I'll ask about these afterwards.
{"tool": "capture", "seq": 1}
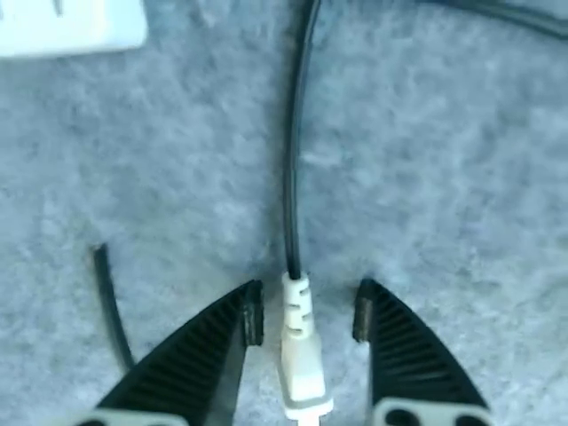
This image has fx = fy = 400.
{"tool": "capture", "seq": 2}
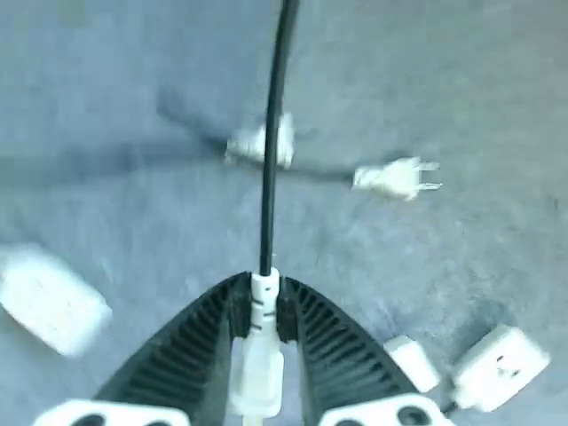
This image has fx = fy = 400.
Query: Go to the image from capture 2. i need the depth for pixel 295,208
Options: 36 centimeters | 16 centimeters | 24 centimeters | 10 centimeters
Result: 24 centimeters
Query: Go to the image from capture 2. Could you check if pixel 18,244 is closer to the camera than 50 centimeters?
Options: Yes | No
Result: Yes
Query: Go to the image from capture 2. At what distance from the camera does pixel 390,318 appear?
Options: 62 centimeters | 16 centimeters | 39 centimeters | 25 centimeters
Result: 25 centimeters
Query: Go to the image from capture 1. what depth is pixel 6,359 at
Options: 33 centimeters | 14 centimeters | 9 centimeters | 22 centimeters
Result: 14 centimeters
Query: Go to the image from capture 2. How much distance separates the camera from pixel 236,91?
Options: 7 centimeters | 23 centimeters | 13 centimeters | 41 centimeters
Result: 23 centimeters
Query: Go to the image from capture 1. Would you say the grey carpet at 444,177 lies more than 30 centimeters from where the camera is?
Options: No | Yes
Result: No
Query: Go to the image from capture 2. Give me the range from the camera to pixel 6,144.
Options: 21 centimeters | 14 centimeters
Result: 21 centimeters
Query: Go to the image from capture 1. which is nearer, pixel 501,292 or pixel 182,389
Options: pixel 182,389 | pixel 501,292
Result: pixel 182,389
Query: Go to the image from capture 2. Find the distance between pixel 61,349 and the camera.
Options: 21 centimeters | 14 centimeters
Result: 21 centimeters
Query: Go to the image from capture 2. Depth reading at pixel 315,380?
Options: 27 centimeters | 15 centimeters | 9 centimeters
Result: 9 centimeters
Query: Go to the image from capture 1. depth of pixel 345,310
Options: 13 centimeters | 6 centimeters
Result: 13 centimeters
